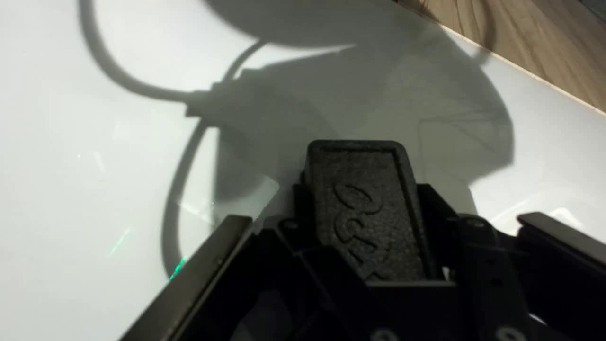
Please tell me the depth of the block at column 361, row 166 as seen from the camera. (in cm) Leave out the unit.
16.2

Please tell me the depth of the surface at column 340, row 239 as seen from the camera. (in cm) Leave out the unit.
13.5

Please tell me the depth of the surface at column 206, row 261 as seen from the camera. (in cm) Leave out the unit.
10.0

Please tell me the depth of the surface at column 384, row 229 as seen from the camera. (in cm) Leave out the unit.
14.0

